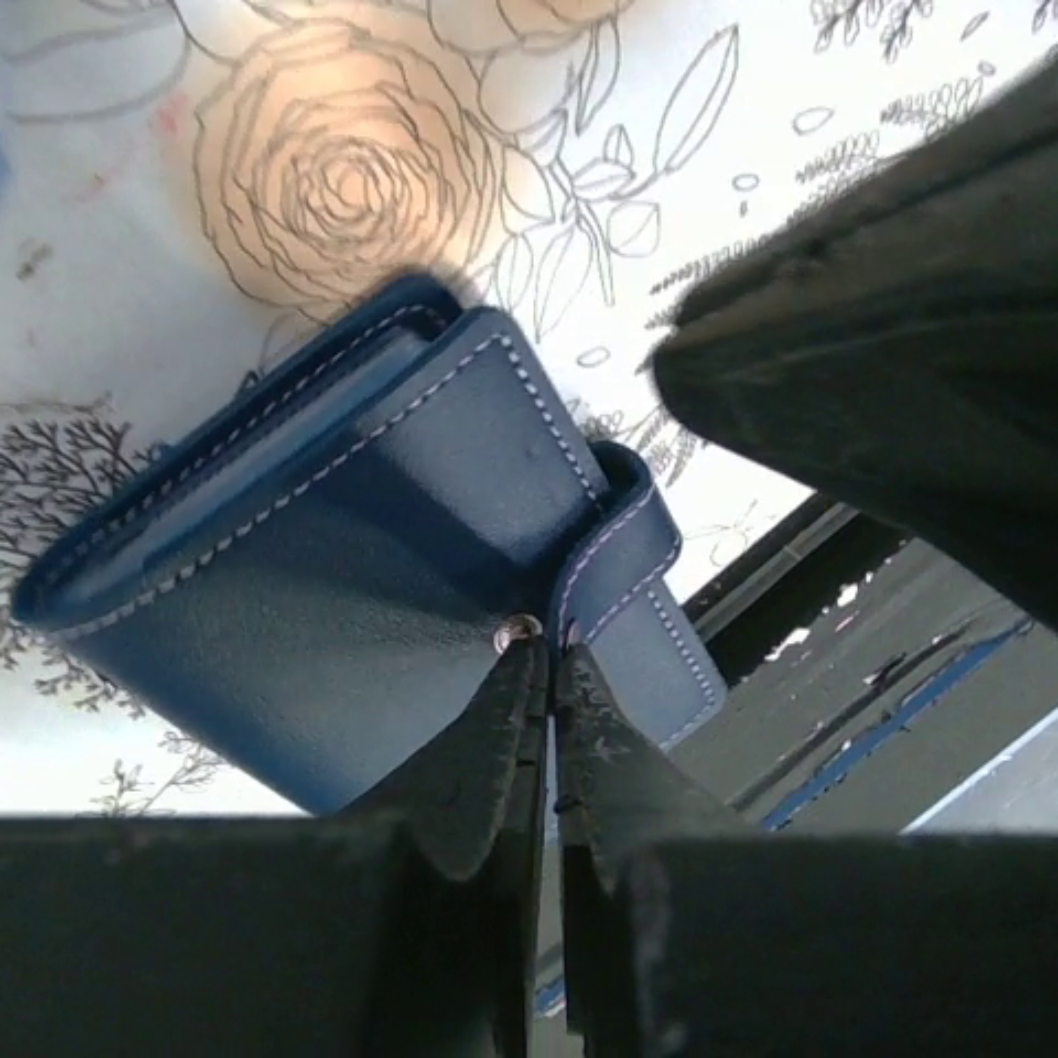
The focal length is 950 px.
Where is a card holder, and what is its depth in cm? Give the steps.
Position in the image: (386, 508)
Endpoints: (220, 752), (618, 445)
Size in the image = sqrt((618 - 220)**2 + (752 - 445)**2) = 503 px
True size ~ 8.0 cm
Distance = focal length * true size / size in the image = 950 * 8.0 / 503 = 15.1 cm
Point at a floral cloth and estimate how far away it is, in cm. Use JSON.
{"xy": [270, 148], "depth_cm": 11.3}
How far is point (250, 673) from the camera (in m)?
0.143
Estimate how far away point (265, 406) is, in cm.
13.1
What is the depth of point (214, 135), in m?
0.110
